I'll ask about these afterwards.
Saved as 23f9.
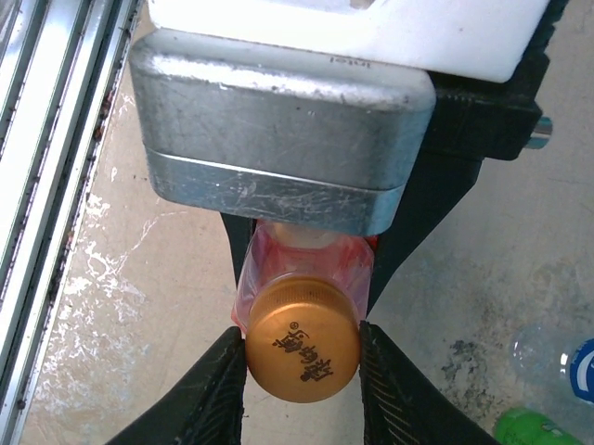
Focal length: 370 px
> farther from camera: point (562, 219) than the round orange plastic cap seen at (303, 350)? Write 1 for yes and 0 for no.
1
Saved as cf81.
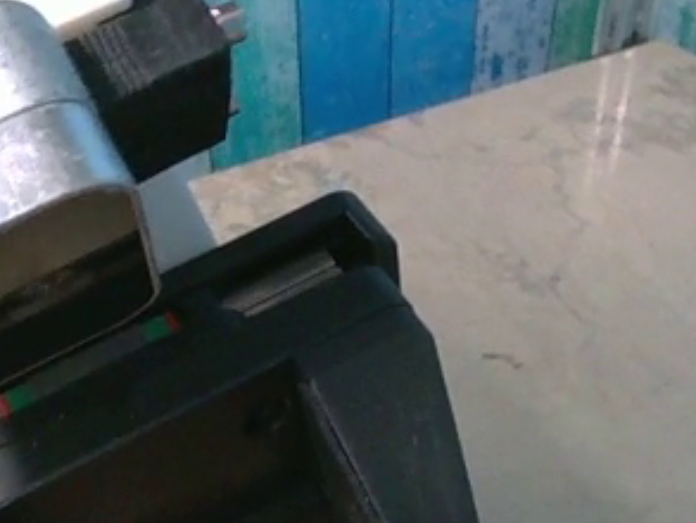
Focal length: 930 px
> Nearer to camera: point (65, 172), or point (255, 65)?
Point (65, 172).
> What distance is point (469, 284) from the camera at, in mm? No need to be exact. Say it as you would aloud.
Five hundred seventy-three millimetres.
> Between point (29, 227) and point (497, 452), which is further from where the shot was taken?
Point (497, 452).
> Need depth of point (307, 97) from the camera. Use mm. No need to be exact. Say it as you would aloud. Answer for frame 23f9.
Forty-five millimetres.
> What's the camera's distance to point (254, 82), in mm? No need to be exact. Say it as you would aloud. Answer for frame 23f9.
Forty-five millimetres.
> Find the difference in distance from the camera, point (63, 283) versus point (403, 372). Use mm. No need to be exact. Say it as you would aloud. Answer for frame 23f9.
Two hundred twenty-five millimetres.
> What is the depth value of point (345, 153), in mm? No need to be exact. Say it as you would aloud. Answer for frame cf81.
Six hundred ninety-one millimetres.
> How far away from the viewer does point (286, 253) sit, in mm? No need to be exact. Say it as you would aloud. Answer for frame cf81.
One hundred fifty-one millimetres.
